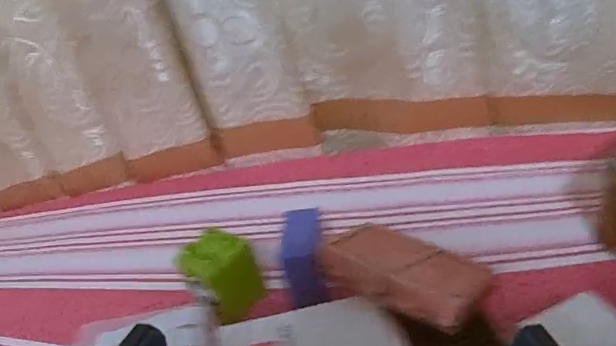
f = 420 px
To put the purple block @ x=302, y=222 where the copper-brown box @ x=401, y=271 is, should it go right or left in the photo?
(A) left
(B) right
B
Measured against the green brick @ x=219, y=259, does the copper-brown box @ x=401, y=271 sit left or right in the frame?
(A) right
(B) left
A
